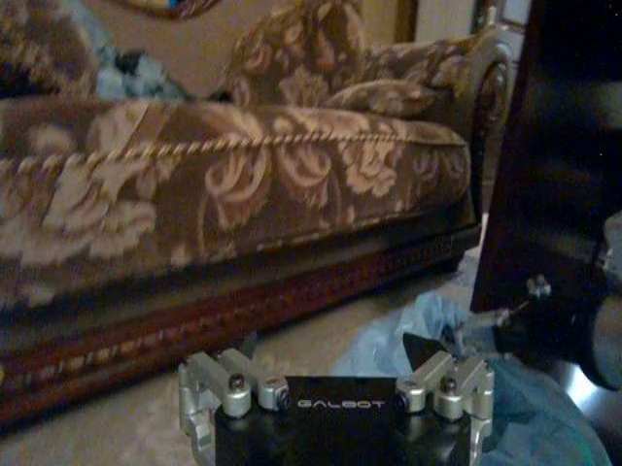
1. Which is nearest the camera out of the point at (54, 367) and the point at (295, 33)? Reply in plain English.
The point at (54, 367), it seems.
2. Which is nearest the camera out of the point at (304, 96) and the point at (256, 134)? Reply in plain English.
The point at (256, 134), it seems.
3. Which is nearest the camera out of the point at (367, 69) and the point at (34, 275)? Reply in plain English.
The point at (34, 275), it seems.
